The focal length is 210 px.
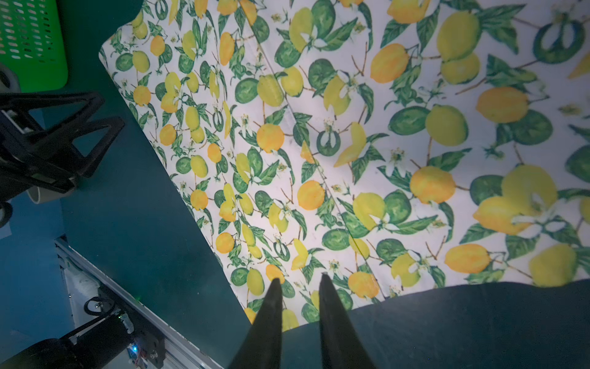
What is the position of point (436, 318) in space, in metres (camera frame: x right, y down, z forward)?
(0.107, 0.104, 0.157)

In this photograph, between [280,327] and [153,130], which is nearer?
[280,327]

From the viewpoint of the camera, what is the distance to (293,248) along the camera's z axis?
0.194 m

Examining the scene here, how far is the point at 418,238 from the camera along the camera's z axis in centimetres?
15.0

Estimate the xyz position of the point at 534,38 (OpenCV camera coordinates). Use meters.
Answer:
(0.127, -0.066, 0.109)

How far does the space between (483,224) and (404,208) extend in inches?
1.78

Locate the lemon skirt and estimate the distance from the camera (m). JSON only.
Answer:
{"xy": [351, 144], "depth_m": 0.157}

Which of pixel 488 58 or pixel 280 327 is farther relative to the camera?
pixel 488 58

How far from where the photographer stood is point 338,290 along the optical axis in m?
0.180

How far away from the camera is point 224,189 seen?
0.224 meters

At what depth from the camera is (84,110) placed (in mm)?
225

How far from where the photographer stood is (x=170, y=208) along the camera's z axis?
11.02 inches

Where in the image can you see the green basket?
[28, 38]

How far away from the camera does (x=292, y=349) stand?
22.7cm

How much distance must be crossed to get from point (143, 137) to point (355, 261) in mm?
298

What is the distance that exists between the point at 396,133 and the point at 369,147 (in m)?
0.020

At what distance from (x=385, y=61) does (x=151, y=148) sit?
288mm

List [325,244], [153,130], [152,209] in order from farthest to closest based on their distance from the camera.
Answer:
[152,209], [153,130], [325,244]

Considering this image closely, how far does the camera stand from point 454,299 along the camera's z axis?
0.490 feet
